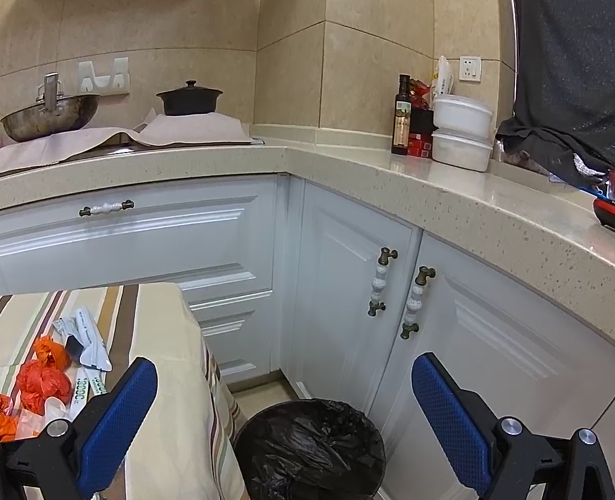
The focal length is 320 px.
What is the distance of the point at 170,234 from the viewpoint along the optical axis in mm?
645

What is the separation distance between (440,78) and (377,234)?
666 mm

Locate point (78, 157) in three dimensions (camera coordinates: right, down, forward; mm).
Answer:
(-470, -204, 511)

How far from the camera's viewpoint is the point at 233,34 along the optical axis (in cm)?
100.4

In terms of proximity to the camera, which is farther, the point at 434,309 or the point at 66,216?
the point at 66,216

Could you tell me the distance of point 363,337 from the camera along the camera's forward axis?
0.571 metres

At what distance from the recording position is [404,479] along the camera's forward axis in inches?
18.91

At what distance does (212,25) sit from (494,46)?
0.983 meters

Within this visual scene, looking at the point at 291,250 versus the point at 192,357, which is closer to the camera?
the point at 192,357

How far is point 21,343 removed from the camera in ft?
1.006

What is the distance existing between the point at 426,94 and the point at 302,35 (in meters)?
0.400

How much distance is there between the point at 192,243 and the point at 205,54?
0.801 m

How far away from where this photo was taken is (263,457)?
1.666 ft

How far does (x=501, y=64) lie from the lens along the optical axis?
0.700m

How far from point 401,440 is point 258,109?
1.154 metres

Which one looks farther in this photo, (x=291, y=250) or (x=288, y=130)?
(x=288, y=130)

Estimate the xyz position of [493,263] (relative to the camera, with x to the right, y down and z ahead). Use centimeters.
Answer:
(20.3, 1.1, 30.3)

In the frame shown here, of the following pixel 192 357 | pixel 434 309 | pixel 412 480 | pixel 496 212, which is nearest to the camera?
pixel 496 212

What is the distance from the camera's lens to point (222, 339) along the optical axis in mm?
824

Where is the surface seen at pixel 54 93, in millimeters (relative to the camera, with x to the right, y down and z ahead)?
(-524, -352, 449)

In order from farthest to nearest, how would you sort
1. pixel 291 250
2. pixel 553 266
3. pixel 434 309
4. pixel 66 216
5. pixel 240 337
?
pixel 240 337 → pixel 291 250 → pixel 66 216 → pixel 434 309 → pixel 553 266

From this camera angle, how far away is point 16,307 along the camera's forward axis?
1.232 feet

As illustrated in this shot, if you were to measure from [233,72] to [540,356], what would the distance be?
125.8 cm
